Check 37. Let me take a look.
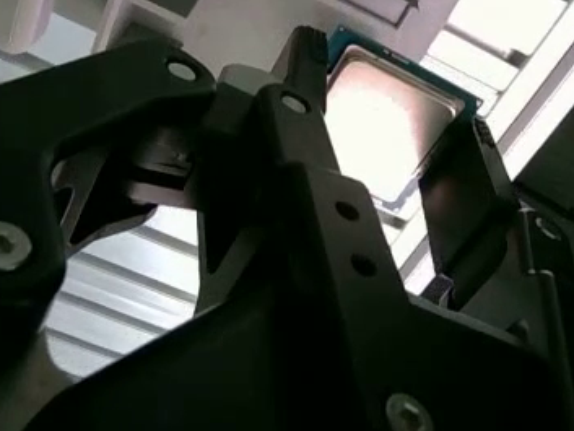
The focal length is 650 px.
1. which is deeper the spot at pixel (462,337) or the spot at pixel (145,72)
the spot at pixel (145,72)
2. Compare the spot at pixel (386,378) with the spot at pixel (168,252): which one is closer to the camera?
the spot at pixel (386,378)
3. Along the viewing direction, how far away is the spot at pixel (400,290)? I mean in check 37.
0.079 m
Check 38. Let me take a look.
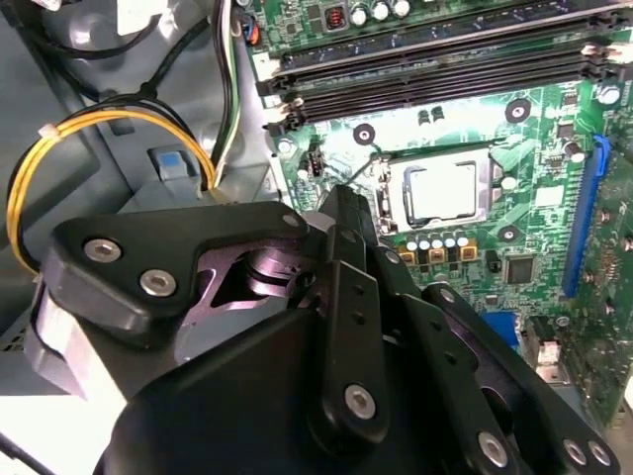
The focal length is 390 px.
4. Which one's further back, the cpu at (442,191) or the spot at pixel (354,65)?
the cpu at (442,191)
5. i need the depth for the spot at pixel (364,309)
0.088 m
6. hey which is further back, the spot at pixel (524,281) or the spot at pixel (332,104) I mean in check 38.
the spot at pixel (524,281)
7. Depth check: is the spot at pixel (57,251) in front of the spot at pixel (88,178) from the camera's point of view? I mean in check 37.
yes
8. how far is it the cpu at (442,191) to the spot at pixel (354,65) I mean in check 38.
0.083 m
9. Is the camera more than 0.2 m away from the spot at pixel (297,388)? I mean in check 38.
no
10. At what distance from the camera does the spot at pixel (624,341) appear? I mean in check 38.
0.187 m
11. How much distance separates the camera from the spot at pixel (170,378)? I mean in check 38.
0.061 m
